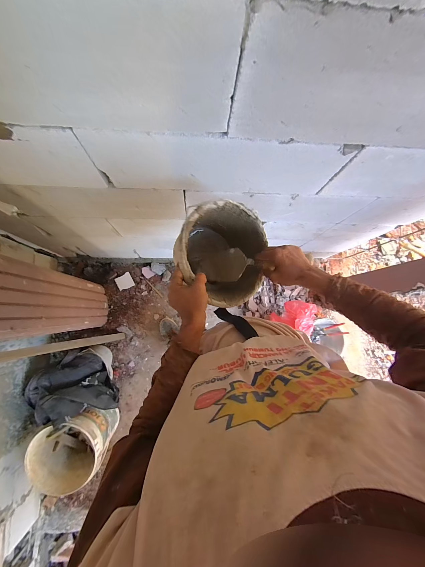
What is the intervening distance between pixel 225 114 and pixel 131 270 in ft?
4.00

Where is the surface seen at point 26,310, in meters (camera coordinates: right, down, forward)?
(-0.597, 0.085, 0.711)

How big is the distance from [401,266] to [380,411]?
1.14 meters

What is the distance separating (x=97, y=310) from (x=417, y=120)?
1363 millimetres

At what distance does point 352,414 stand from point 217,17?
1.504 ft

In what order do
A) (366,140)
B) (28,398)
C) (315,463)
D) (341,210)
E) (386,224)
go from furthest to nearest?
(28,398) > (386,224) > (341,210) > (366,140) > (315,463)

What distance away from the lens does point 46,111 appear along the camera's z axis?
38.6 centimetres

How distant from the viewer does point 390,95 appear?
0.36 metres

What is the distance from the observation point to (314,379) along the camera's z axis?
271 millimetres

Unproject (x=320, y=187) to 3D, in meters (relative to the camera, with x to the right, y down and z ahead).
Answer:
(0.305, -0.271, 0.626)

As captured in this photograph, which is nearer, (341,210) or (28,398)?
(341,210)

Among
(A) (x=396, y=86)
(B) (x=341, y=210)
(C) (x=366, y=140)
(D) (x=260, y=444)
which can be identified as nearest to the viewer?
(D) (x=260, y=444)

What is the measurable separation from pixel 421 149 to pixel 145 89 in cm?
57.3

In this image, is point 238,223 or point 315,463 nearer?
point 315,463

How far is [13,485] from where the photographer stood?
3.258ft

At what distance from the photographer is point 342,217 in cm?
83.6

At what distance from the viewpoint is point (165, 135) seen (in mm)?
441

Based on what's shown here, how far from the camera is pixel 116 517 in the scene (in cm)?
20.2

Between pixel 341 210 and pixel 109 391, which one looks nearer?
pixel 341 210

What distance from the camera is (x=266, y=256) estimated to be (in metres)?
0.51

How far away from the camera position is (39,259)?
1215 millimetres

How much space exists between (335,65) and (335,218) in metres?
0.61

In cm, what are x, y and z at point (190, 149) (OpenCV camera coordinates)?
(-4.9, -29.3, 48.4)
